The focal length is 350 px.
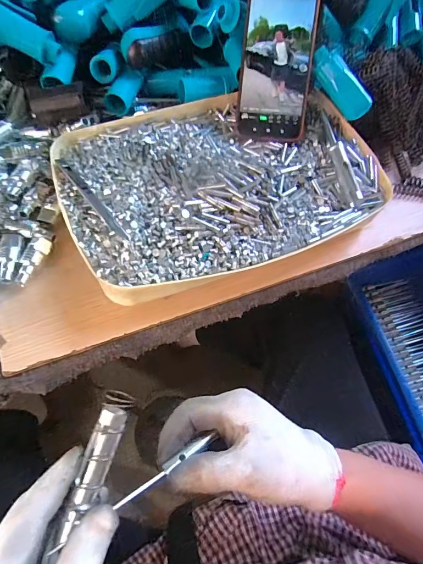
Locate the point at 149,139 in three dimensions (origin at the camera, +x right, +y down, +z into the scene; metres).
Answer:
(-0.070, -0.161, 0.397)

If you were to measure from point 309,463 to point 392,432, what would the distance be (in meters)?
0.425

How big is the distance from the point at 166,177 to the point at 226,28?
0.207 metres

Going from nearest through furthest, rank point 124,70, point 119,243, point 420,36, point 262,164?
point 119,243
point 262,164
point 124,70
point 420,36

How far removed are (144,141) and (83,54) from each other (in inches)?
5.75

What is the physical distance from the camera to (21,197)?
14.90 inches

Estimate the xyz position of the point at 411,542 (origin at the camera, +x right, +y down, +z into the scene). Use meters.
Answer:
(0.154, 0.201, 0.271)

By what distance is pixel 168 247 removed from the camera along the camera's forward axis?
320mm

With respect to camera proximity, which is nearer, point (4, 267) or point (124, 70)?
point (4, 267)

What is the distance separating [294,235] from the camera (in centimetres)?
35.2

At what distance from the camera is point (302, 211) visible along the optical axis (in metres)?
0.369

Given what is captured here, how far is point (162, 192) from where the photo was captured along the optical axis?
344 millimetres

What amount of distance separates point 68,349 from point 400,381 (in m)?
0.468

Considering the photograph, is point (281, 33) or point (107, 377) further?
point (107, 377)

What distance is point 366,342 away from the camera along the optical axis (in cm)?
60.7

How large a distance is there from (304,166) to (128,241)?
0.706ft

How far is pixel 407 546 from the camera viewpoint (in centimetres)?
27.2

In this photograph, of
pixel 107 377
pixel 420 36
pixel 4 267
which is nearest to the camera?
pixel 4 267

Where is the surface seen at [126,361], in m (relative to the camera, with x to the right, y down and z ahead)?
(-0.216, 0.201, 0.889)

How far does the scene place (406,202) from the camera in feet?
1.447

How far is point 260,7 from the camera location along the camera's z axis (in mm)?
390

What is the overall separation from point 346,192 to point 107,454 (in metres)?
0.331

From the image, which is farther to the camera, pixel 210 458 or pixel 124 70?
pixel 124 70
